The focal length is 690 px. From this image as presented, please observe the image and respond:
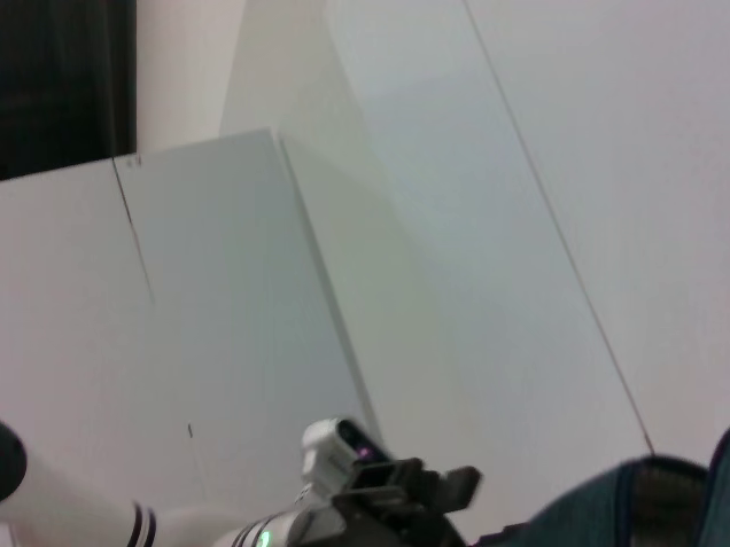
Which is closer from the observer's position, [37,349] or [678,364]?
[678,364]

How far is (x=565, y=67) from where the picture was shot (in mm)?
697

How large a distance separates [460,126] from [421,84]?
10.3 centimetres

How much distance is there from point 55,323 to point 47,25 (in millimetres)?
2607

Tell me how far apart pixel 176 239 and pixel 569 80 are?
3.233 ft

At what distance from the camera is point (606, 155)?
677 millimetres

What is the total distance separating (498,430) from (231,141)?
898 millimetres

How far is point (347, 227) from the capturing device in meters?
1.322

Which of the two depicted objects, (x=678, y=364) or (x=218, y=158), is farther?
(x=218, y=158)

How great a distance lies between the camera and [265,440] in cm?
139.9

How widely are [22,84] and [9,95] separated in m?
0.113

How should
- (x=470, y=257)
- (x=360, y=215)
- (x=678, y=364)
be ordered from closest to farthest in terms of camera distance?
(x=678, y=364), (x=470, y=257), (x=360, y=215)

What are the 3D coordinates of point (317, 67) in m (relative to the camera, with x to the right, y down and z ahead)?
(-0.086, -0.374, 1.263)

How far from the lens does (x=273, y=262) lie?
1.493 m

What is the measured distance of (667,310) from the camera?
2.155 feet

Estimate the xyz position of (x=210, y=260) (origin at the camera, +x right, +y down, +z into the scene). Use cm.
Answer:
(-32.5, -2.7, 147.1)

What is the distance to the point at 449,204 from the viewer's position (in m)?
0.959

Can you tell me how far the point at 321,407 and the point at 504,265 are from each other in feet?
2.231

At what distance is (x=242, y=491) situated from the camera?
137.0 centimetres

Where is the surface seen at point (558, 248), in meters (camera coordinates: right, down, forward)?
(0.216, -0.028, 0.775)

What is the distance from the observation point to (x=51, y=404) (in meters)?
1.343

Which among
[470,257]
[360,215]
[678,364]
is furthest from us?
[360,215]

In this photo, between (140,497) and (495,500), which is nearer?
(495,500)
